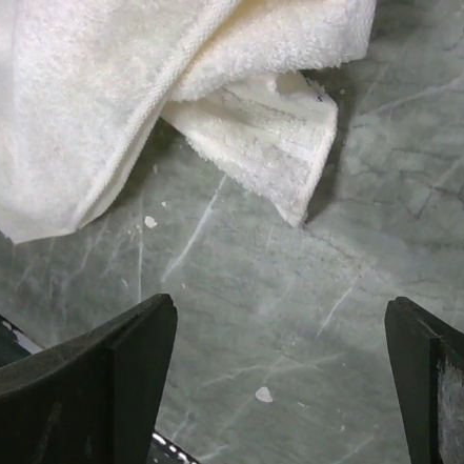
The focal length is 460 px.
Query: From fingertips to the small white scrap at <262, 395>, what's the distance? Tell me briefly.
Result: The small white scrap at <262, 395> is 9.8cm away.
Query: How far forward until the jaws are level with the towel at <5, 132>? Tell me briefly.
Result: About 11.5cm, forward only.
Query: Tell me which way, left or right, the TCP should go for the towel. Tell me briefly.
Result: Left for the towel.
